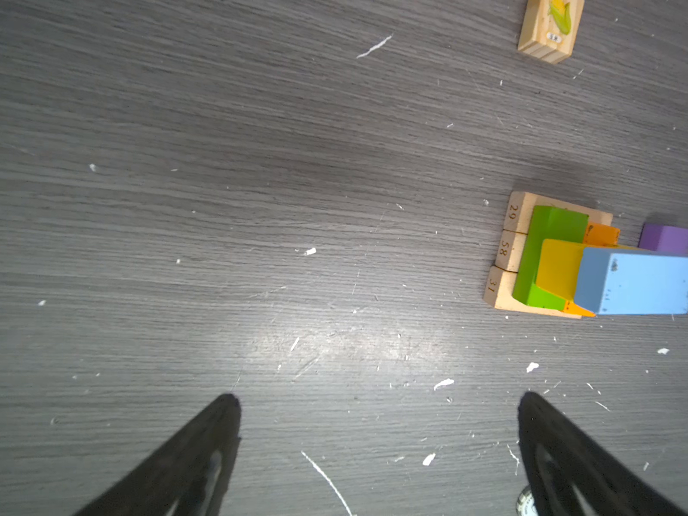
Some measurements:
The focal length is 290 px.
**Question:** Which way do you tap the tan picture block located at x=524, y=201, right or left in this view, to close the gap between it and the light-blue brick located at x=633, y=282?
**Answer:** right

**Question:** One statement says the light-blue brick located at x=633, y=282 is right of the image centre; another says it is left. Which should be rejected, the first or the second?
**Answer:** the second

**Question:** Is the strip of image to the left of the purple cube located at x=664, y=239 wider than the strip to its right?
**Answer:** yes

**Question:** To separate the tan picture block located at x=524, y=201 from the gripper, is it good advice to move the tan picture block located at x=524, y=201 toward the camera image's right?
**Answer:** yes

